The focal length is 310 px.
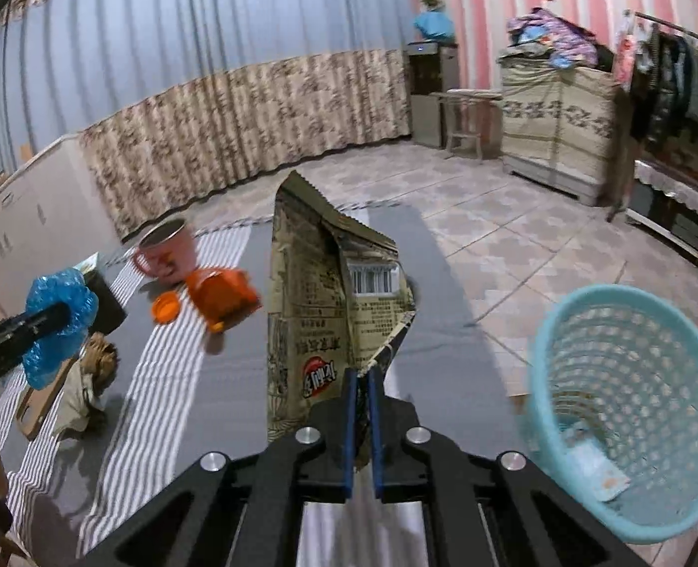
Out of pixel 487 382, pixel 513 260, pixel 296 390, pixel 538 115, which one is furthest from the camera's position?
pixel 538 115

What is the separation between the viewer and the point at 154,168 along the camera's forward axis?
5.981 ft

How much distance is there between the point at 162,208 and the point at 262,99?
1134 mm

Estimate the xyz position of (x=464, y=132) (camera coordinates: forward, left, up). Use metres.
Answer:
(2.236, -0.956, 1.279)

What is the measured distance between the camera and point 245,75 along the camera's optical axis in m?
1.84

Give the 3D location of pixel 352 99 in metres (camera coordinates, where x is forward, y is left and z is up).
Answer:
(2.374, -0.019, 1.625)

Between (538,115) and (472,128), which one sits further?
(472,128)

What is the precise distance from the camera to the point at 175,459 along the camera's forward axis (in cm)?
17.8

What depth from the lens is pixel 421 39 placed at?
6.817 ft

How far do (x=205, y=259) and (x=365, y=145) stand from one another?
2.72 metres

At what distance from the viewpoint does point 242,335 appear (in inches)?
11.03

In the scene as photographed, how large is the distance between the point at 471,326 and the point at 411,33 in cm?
309.4

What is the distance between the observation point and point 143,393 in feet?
0.76

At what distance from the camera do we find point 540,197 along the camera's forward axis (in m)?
1.53

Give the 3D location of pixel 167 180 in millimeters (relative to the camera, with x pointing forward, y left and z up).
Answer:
(1925, 1368, 783)

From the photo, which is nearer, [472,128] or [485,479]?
[485,479]

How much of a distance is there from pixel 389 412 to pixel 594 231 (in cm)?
170.0

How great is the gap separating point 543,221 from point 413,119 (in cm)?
181.9

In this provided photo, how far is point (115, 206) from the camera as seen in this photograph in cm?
172.3

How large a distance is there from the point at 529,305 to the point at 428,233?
721mm

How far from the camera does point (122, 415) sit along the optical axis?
0.688ft

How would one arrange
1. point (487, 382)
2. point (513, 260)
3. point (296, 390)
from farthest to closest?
point (513, 260), point (487, 382), point (296, 390)
